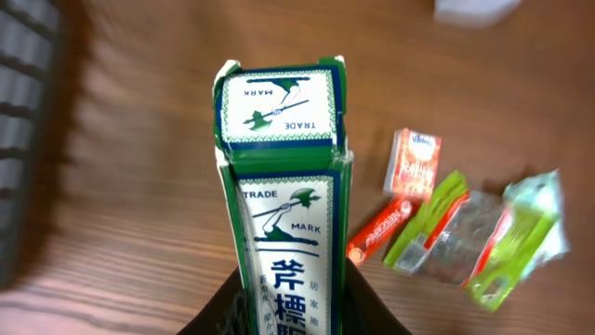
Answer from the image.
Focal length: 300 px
Please verify whether the lens is less than 1.5 inches from the tall green-and-white box at <284, 186>.
Answer: No.
Depth to the surface at <201, 60>, please. Use inches. Just the number.
Answer: 13.2
i need the depth for the surface at <222, 34>
Use inches. Just the number.
Answer: 13.3
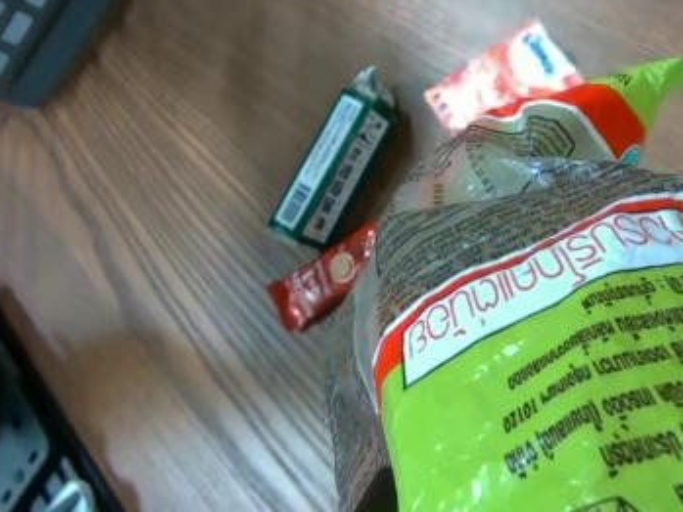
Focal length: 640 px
Please verify whether the lens is less than 7 inches from the red packet at <500, 79>.
Answer: No.
Depth to the surface at <122, 169>, please. Use inches. Just the number.
Answer: 20.6
i need the depth for the dark green pack at <329, 161>
Use inches. Just the number.
Answer: 14.4
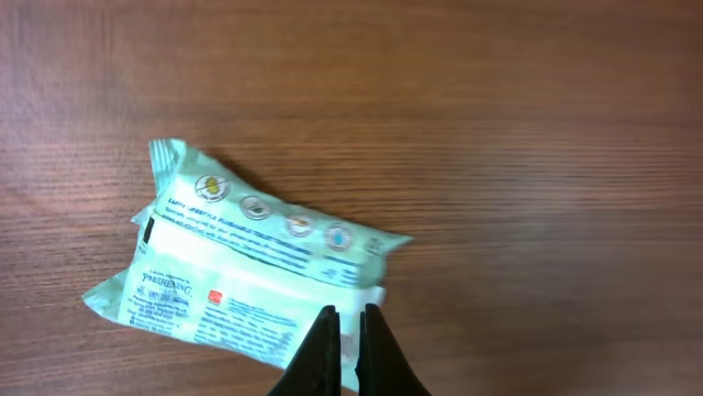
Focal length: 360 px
Please verify whether the lens is less than 8 inches from the mint-green wipes packet at <243, 264>.
Answer: Yes.
Depth to the surface at <81, 222>, please. Use inches. Just the number.
Answer: 6.4
i need the depth for the surface at <550, 18>
Use inches. Just the number.
Answer: 8.2
